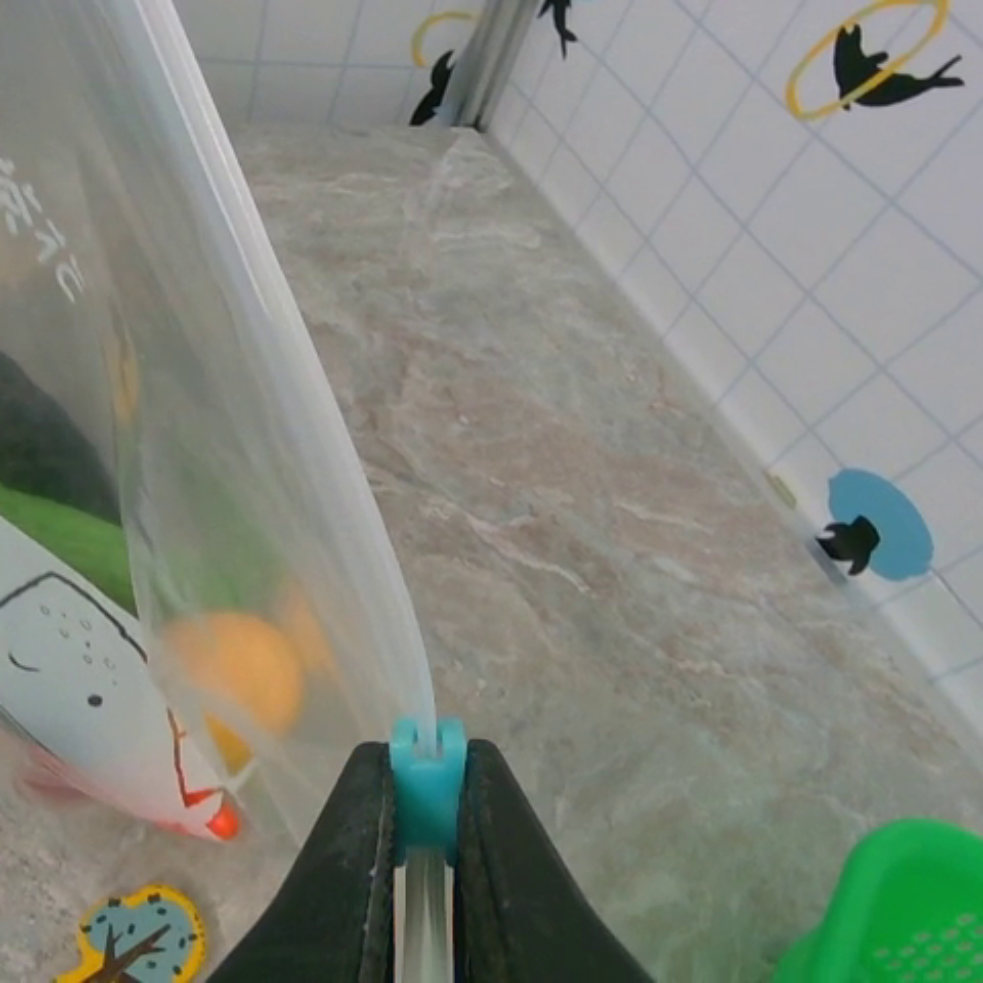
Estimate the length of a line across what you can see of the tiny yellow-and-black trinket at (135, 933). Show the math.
Physical size: about 4.8 cm
Opposite edges: (78, 933), (205, 933)
Apparent size = 205 - 78 = 127 px
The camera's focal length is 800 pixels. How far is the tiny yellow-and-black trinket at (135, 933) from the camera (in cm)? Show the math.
Distance = focal length * physical size / apparent size = 800 * 4.8 / 127 = 30.2 cm
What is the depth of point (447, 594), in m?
0.463
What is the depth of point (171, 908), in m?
0.318
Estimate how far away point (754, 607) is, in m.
0.527
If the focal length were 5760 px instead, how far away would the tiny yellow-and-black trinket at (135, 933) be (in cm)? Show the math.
Distance = focal length * physical size / apparent size = 5760 * 4.8 / 127 = 217.7 cm
